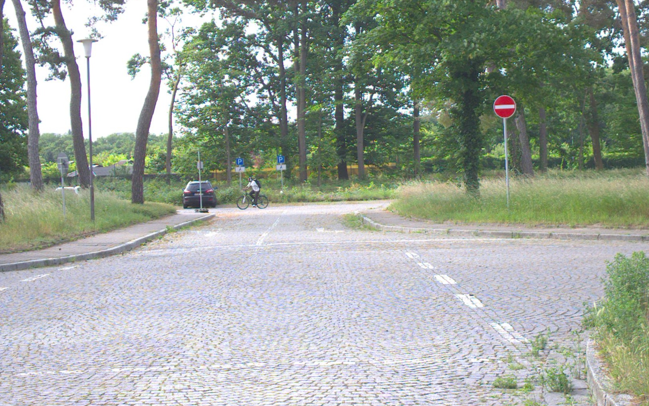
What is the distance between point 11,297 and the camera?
17494 millimetres

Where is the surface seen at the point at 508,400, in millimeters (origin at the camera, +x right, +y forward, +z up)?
(1224, 8999, -1307)

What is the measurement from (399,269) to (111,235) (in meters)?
15.9

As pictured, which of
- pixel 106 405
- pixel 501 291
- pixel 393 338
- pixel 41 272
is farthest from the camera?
pixel 41 272

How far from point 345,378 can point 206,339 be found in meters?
2.79

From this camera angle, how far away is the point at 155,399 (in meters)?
9.26

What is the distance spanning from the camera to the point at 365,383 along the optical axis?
9.67 meters

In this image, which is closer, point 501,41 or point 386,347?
point 386,347

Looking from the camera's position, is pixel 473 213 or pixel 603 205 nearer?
pixel 603 205

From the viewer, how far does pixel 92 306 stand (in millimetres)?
16058

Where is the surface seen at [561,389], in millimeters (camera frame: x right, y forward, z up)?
(1595, 9088, -1246)

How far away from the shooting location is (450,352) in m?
11.2

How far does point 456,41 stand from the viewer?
37.9 m

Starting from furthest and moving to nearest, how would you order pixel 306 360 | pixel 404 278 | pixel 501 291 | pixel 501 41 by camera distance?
pixel 501 41
pixel 404 278
pixel 501 291
pixel 306 360

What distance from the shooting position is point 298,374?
33.6ft

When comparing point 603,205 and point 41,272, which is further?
point 603,205

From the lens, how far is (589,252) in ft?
79.4

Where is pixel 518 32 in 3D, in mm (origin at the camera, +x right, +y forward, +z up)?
(5282, 36759, 4619)

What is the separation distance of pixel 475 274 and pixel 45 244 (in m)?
13.7

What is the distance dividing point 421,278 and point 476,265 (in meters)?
2.30

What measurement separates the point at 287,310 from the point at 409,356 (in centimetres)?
396

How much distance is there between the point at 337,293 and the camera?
16677 millimetres

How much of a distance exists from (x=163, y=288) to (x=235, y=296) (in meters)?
1.85
